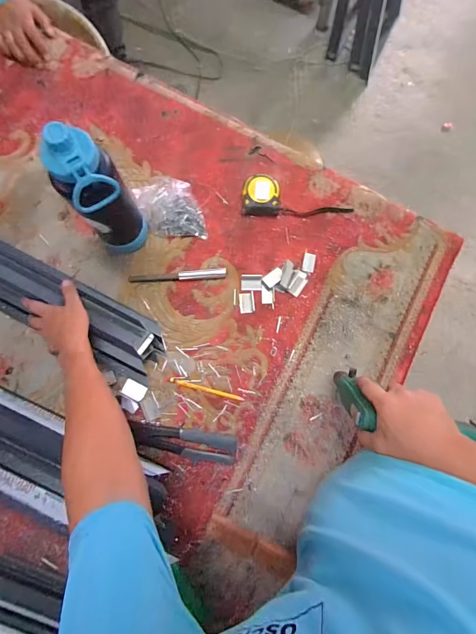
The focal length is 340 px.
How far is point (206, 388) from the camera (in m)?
0.661
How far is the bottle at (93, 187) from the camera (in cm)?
55.5
